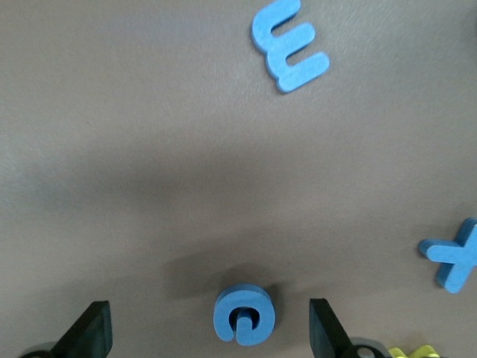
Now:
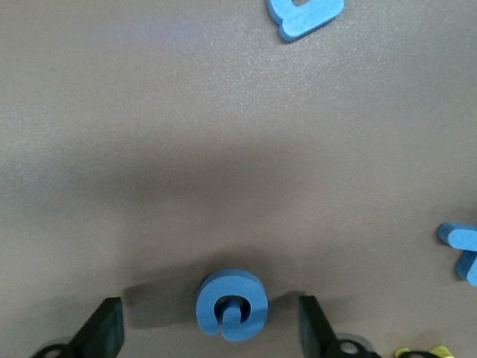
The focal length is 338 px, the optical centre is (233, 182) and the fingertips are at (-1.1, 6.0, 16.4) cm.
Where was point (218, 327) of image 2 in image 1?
[232, 334]
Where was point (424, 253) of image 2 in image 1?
[408, 265]
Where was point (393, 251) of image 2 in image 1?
[382, 264]
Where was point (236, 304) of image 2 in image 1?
[247, 314]
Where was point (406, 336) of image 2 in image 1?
[396, 337]
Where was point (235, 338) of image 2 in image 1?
[248, 343]
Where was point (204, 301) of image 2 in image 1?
[220, 312]
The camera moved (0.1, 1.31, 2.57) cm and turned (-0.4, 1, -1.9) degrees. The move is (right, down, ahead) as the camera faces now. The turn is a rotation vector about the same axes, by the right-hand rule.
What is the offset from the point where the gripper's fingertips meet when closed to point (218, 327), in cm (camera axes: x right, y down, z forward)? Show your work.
In image 1: (232, 334)
Lens distortion: small
Corrected for the turn = (232, 334) rotated by (0.4, -1, 1.9) degrees = (221, 331)
Disparity in y = 331 - 327 = 4 px, too small to triangulate
Estimated depth ≈ 14.4 cm
Right of the camera = (x - centre x) × depth / focal length = (218 - 233) × 14.4 / 338 = -0.6 cm
Down from the camera = (y - centre y) × depth / focal length = (327 - 182) × 14.4 / 338 = 6.2 cm
Offset = (right, down, depth) - fingertips = (-0.6, 6.2, 14.4) - (-1.1, 6.0, 16.4) = (0.5, 0.2, -2.0) cm
If I closed now, would that point be between the fingertips? yes
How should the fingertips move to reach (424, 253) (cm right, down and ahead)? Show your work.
In image 1: (408, 265)
Lens distortion: small
Corrected for the turn = (408, 265) rotated by (0.4, -1, 1.9) degrees = (398, 267)
Disparity in x = 398 - 424 = -26 px
Pixels from centre = 398 - 233 = 165 px
Depth = (focal length × move right - pixels from centre × move ahead) / disparity = (338 × 0.1 - 165 × 2.57) / (-26) = (33.8 - 424.05) / (-26) = -390.25 / (-26) = 15.0 cm
Right of the camera = (x - centre x) × depth / focal length = (424 - 233) × 15.0 / 338 = 8.5 cm
Down from the camera = (y - centre y) × depth / focal length = (253 - 182) × 15.0 / 338 = 3.2 cm
Offset = (right, down, depth) - fingertips = (8.5, 3.2, 15.0) - (-1.1, 6.0, 16.4) = (9.6, -2.8, -1.4) cm
If I closed now, would that point be between the fingertips? no
